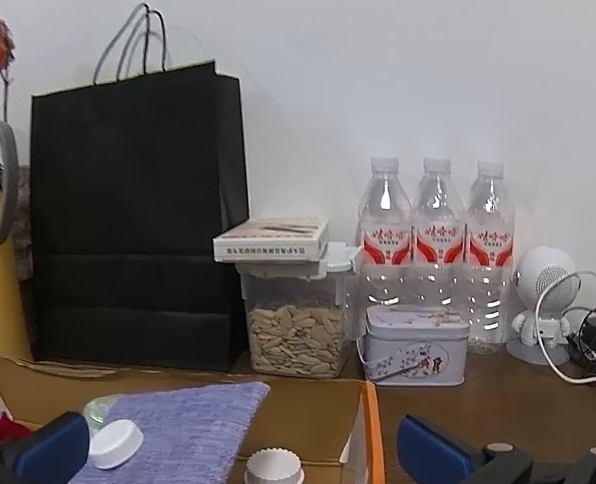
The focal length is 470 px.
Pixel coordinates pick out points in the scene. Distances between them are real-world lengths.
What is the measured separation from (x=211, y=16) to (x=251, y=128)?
16.2 cm

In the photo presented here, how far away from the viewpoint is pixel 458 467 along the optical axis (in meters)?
0.095

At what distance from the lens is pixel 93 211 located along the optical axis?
1.649 feet

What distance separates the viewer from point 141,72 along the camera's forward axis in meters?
0.579

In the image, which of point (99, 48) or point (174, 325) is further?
point (99, 48)

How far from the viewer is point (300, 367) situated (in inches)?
18.62

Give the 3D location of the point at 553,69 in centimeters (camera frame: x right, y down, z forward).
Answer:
(33.0, -22.9, 51.7)

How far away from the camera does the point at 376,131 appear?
0.559m

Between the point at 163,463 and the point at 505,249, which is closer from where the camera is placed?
the point at 163,463

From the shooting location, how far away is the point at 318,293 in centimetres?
46.4

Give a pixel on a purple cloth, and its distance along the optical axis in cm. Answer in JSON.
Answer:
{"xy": [174, 456], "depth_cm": 18.9}

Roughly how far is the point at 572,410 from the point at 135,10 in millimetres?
702

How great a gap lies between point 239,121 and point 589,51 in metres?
0.475

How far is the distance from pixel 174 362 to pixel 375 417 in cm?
30.9

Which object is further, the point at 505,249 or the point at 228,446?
the point at 505,249

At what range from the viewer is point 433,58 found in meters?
0.537

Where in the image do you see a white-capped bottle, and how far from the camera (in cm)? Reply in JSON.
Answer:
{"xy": [116, 442], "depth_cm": 19.9}

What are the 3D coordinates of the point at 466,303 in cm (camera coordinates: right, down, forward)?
(19.7, 6.7, 52.4)

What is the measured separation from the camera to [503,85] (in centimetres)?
53.0
